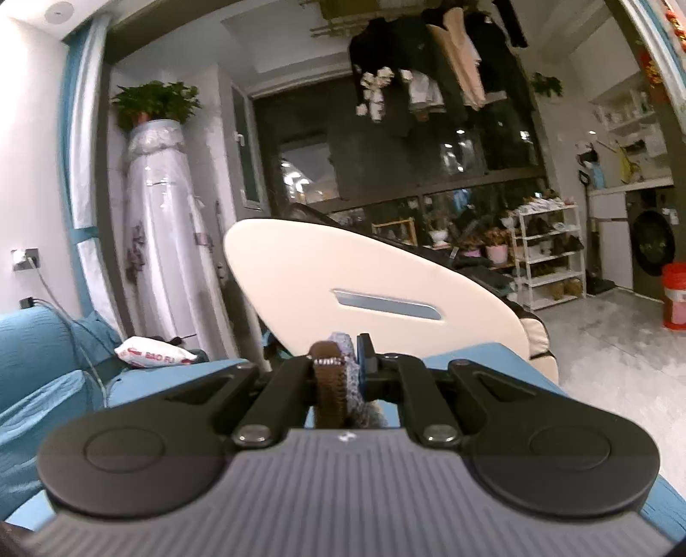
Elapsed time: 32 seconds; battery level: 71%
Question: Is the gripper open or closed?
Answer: Mostly closed

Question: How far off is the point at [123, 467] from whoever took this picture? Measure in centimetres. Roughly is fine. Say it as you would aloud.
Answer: Four centimetres.

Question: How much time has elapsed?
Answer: 32 seconds

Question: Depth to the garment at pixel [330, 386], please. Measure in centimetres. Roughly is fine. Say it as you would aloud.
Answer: Nine centimetres.

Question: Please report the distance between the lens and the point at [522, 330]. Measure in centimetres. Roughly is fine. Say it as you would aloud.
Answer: One hundred five centimetres.

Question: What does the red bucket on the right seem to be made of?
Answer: Plastic

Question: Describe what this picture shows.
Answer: A black and grey gripper is in front of a blue sofa and a large cream-coloured curved panel, with hanging clothes, potted plants, a white shelf rack and a washing machine in the background.

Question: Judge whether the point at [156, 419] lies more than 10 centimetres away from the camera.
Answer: Nope.

